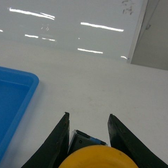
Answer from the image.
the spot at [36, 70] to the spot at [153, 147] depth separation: 0.12 meters
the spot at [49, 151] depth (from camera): 0.06 meters
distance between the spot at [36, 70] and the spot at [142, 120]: 0.34 meters
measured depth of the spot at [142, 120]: 0.38 meters
